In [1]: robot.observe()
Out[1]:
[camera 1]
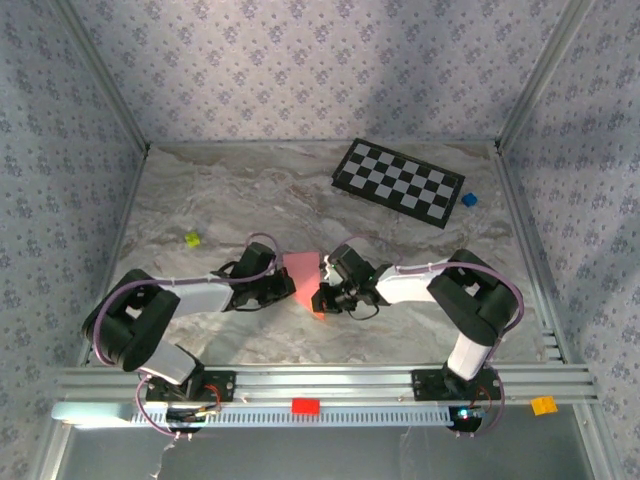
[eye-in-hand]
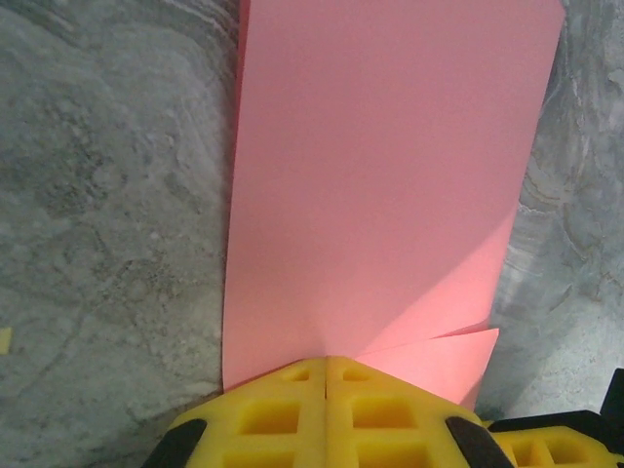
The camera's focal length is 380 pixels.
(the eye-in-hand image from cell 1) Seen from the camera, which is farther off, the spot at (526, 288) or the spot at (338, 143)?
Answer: That would be the spot at (526, 288).
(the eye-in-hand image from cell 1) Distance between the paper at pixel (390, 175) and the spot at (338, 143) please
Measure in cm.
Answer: About 1.8cm.
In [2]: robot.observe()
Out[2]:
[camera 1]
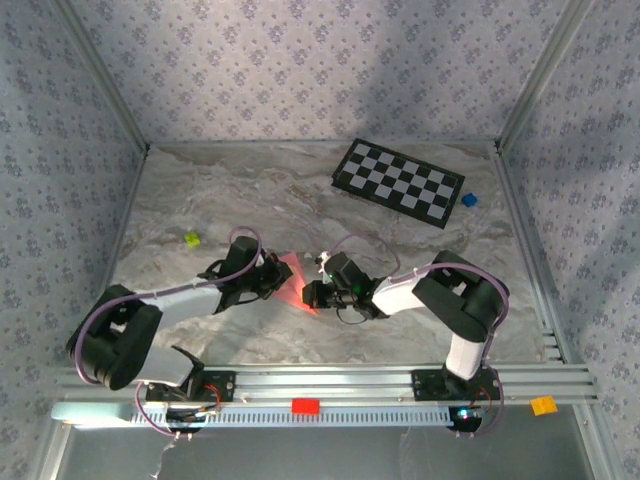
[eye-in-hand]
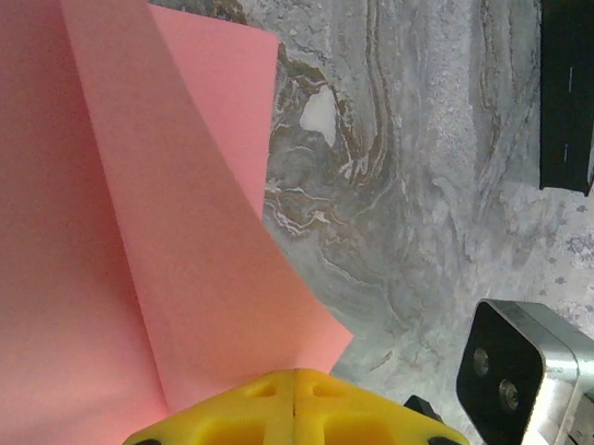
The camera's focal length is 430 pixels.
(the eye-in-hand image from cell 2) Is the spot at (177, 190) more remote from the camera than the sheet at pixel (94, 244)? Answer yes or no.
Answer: no
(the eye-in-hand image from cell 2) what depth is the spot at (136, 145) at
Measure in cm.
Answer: Estimated at 7.1cm.
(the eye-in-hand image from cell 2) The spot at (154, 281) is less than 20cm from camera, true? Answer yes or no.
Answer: yes
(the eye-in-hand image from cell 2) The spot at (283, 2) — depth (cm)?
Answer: Roughly 12.6cm from the viewpoint.
